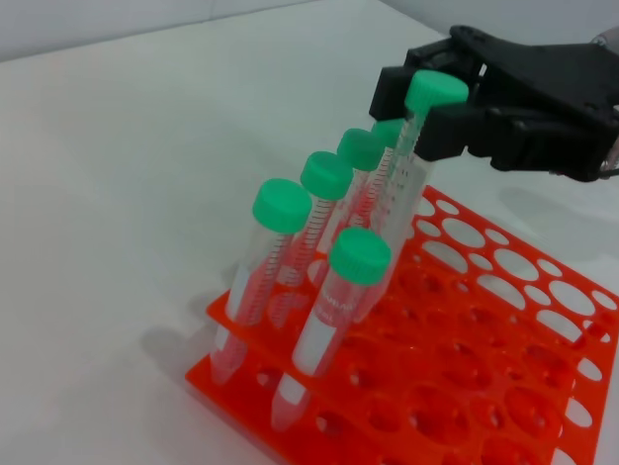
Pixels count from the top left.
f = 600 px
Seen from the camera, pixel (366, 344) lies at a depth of 0.289 m.
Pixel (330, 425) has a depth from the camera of 0.281 m.
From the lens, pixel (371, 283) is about 0.215 m away.
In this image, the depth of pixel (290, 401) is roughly 0.255 m.
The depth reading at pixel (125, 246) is 0.343 m.
